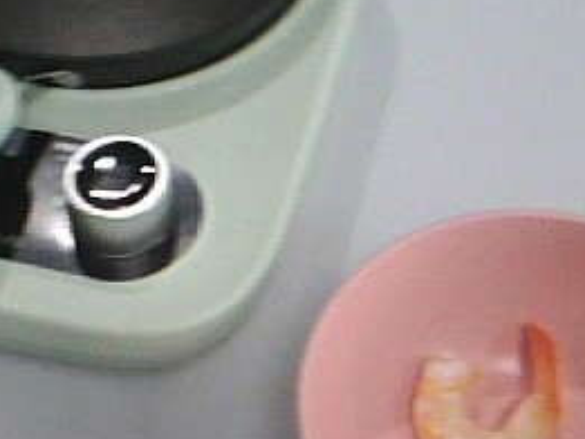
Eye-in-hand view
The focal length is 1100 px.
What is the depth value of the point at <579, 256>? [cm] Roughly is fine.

35 cm, roughly.

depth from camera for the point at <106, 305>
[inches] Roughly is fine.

13 in or so.

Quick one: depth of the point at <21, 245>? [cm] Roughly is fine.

That's 33 cm.

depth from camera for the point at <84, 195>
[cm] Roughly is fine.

It's 32 cm away.

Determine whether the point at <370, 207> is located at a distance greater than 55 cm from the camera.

No

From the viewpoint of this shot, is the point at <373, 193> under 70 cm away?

Yes

